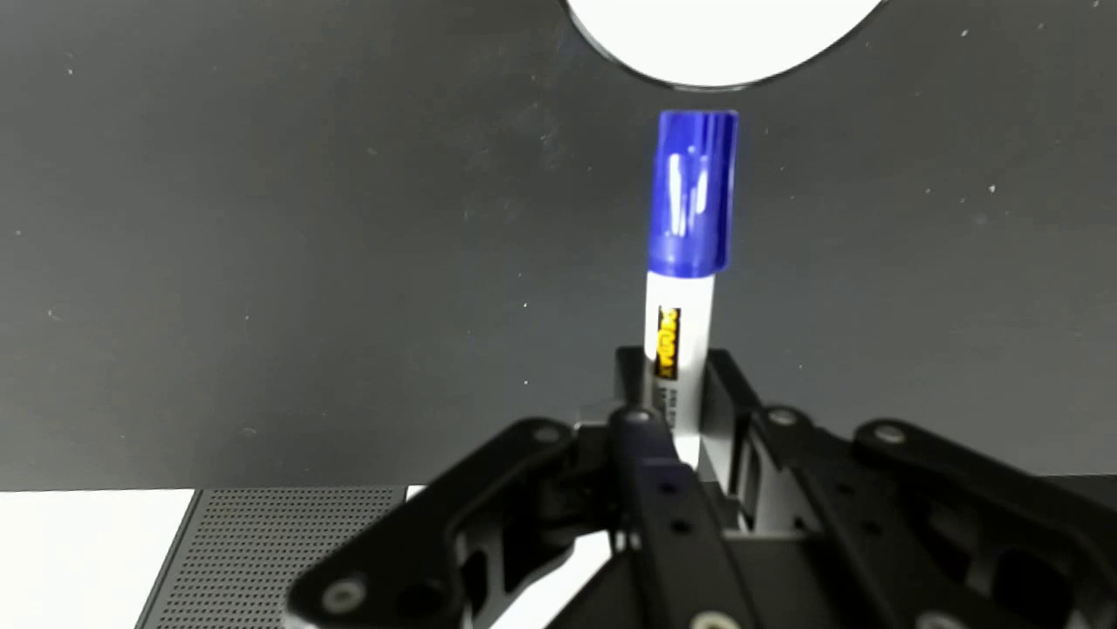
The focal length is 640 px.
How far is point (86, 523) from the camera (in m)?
0.92
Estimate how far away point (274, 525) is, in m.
0.91
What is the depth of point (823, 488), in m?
0.10
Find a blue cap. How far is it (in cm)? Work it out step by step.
Pixel: (695, 149)
Edges: (686, 277), (698, 111)
Size in the image = √((698 - 686)² + (277 - 111)²) = 166 px
Physical size ≈ 3.7 cm
Depth = focal length × physical size / size in the image = 640 × 3.7 / 166 = 14.3 cm
